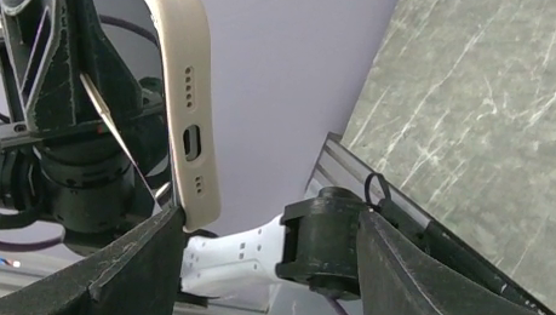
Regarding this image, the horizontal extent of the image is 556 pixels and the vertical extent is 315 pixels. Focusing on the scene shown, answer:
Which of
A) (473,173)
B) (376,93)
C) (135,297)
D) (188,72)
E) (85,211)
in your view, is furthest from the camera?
(376,93)

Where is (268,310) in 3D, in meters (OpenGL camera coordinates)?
(-0.014, -0.232, -0.799)

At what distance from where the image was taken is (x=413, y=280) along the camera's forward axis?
91mm

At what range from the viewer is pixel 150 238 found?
0.388 ft

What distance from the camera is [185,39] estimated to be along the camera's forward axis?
0.122m

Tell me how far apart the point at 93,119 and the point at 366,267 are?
0.580 ft

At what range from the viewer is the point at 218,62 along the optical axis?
69.4cm

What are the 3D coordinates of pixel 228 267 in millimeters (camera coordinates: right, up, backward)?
(-50, -112, -538)

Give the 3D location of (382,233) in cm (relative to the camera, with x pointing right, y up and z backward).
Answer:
(2.4, -1.7, -11.9)

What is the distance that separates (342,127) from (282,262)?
1.141 ft

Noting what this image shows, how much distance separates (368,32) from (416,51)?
4.46 inches

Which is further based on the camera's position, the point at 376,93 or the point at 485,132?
the point at 376,93

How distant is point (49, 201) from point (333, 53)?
47.3cm

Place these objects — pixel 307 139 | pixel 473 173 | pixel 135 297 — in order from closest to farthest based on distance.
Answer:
1. pixel 135 297
2. pixel 473 173
3. pixel 307 139

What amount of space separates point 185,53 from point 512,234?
380 mm

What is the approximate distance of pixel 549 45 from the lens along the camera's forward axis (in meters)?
0.440

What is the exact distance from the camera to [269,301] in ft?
2.631

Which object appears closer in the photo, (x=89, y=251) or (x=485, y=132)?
(x=89, y=251)

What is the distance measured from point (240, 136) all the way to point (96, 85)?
0.504 m

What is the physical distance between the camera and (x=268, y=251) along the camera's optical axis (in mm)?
487

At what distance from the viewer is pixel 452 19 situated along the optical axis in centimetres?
57.5

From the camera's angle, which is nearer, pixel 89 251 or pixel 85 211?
pixel 85 211

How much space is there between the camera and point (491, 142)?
0.475m
